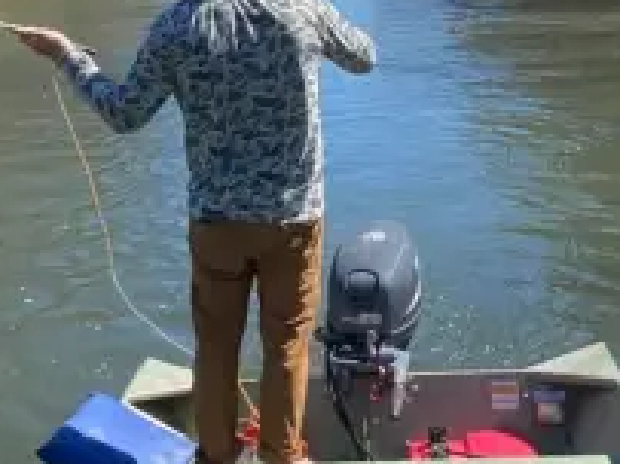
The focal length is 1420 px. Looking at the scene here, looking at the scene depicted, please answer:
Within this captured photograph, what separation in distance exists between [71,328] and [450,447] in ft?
12.6

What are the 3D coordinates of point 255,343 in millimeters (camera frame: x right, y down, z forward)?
(-340, 694, 8766)

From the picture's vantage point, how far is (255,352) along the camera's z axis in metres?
8.59

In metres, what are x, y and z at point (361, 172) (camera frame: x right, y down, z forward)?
(0.51, -0.58, 13.87)

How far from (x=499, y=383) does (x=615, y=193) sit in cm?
693

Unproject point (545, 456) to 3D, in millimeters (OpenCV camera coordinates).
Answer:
(944, 900, 5611)

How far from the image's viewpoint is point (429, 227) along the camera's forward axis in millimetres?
11679

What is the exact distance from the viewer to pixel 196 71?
14.5ft

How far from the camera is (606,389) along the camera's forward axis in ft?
19.4

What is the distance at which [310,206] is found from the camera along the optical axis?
4.59 metres

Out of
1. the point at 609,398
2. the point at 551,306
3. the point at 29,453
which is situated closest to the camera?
the point at 609,398

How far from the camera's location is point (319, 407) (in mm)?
6124

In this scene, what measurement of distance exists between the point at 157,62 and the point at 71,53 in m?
0.40

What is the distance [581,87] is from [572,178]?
617cm

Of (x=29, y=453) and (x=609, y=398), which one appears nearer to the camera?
(x=609, y=398)

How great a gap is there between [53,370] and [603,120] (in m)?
9.79

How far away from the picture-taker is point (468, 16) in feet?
103

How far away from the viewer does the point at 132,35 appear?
1082 inches

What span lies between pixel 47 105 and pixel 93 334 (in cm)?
932

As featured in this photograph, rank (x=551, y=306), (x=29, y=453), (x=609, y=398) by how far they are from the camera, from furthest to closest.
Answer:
1. (x=551, y=306)
2. (x=29, y=453)
3. (x=609, y=398)

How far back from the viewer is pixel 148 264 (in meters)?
10.6
